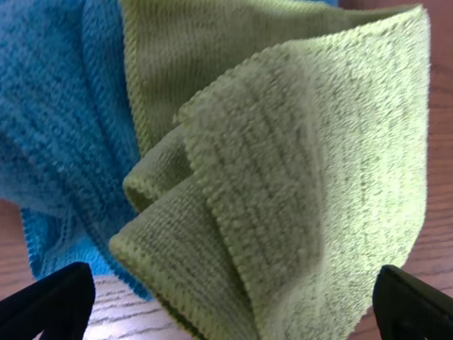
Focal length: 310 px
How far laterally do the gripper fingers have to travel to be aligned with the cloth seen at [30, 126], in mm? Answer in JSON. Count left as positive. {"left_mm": 61}
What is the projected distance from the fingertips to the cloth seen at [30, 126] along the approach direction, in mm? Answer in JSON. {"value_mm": 20}
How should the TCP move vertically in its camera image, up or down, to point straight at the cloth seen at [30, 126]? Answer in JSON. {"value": "up"}
